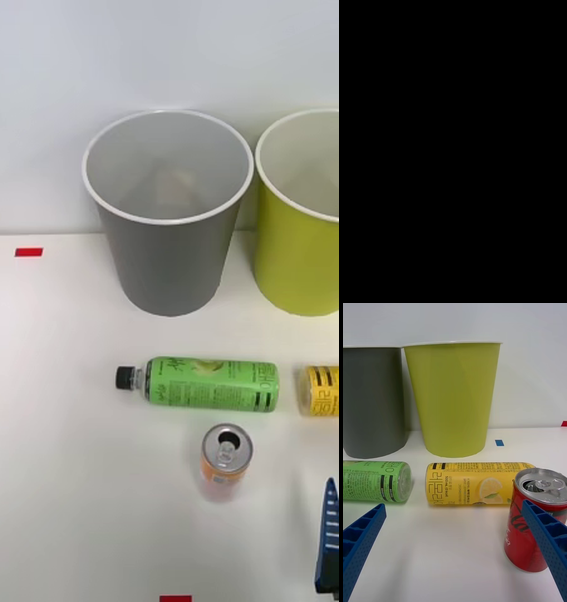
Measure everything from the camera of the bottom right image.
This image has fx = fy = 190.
- Let me know whether the surface at <367, 465> is farther from the camera than 5 inches.
- yes
- Is the surface at <399, 578> more remote from the camera than the surface at <375, 453>?
- no
- Estimate the distance from the camera to the red can at <522, 545>. (Unit: inches)
- about 7.2 inches
- How far away from the viewer does the surface at <415, 459> sit, in inches?
- about 16.7 inches
- Range to the surface at <480, 485>, in inches?
- about 10.1 inches
- Check: the surface at <410, 387> nearer than 10 inches to camera?
- no
- Work out how far the surface at <468, 408> is from the camera's viewpoint. (Unit: inches)
- about 14.5 inches
